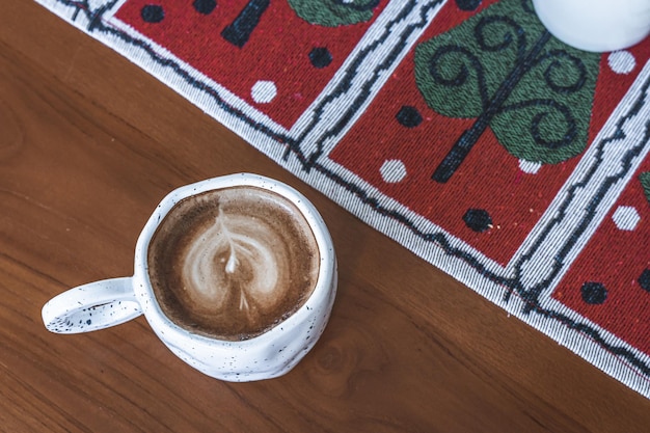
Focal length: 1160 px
additional distance the spot at (354,0) beyond the white ceramic object at (196,346) (cm):
14
the mug handle depth value (cm):
48
direct distance the white ceramic object at (196,346)–the mug rim at (216,185) (cm):
7
deeper of the spot at (277,297) and the spot at (143,105):
spot at (143,105)
the mug handle at (91,306)–the spot at (158,144) distance (cm):
12
the mug rim depth (from camera) (cm):
50
camera range to the spot at (158,144) (cm):
57
